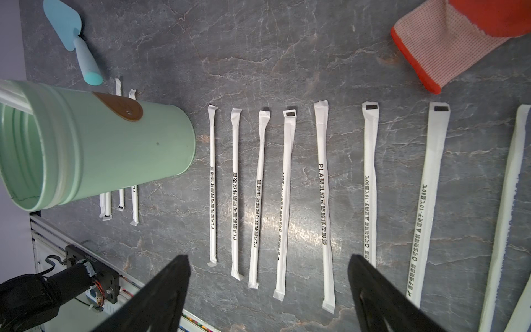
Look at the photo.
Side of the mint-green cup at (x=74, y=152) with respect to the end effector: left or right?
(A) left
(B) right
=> A
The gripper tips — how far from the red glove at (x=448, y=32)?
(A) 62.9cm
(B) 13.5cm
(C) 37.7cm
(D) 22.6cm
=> D
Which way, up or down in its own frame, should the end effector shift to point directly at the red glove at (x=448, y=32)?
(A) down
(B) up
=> B
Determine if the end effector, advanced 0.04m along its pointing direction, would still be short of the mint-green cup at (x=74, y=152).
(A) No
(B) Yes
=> B
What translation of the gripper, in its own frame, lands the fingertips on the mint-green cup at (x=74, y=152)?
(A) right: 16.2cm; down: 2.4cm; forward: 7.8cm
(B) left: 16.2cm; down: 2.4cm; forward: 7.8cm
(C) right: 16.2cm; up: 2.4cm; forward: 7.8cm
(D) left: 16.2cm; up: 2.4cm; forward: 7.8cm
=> D
